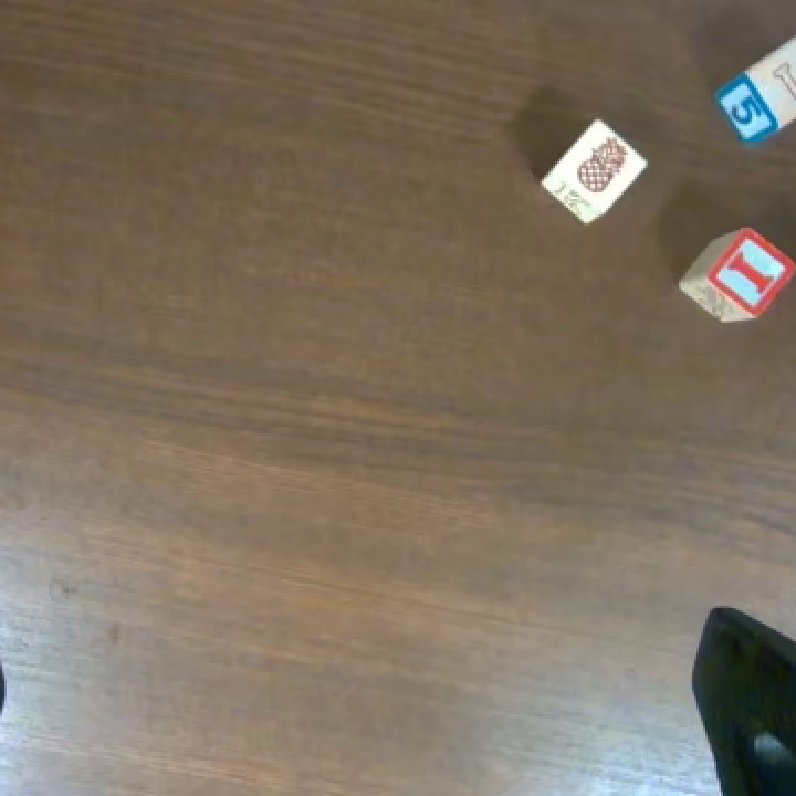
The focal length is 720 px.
[request] what's the side-to-side gap from the fingers to the pineapple block @ [600, 166]
[reply] right by 0.110m
[request] In the left-right direction, how far is the red-bordered block @ [752, 273] from the fingers?
[reply] right by 0.178m
[request] Operator here: in the gripper camera, should I jog up or down to aim at the pineapple block @ [600, 166]?
[reply] up
